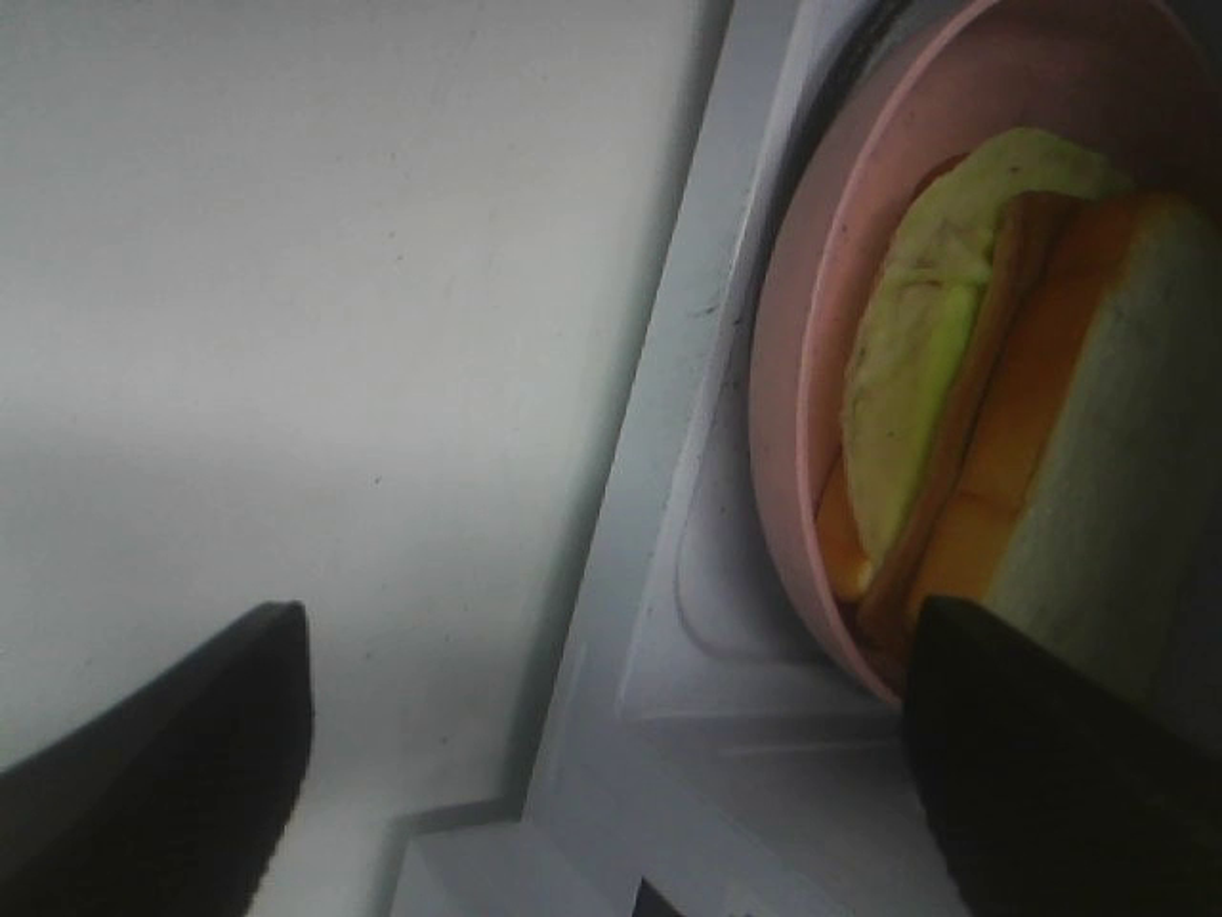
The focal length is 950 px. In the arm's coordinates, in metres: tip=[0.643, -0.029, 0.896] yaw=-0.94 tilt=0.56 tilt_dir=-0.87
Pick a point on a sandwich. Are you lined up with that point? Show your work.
Sandwich: pixel (995, 423)
Going straight down, the gripper lands at: (288, 387)
Offset right in the picture ≈ 0.161 m
Offset up in the picture ≈ -0.012 m
Picture right, in the arm's axes = (cos(yaw), sin(yaw)) = (cos(-0.94), sin(-0.94)) = (0.590, -0.808)
Picture up, in the arm's axes = (-sin(yaw), cos(yaw)) = (0.808, 0.590)
Move = offset right × picture right + offset up × picture up = 0.161 × (0.590, -0.808) + (-0.012) × (0.808, 0.590) = (0.085, -0.137) m
Target = tip + move = (0.643, -0.029) + (0.085, -0.137) = (0.728, -0.166) m
Length of the move = √(0.085² + (-0.137)²) = 0.161 m
Lined up (within 0.02 m)? 0.161 ≥ 0.02, so no
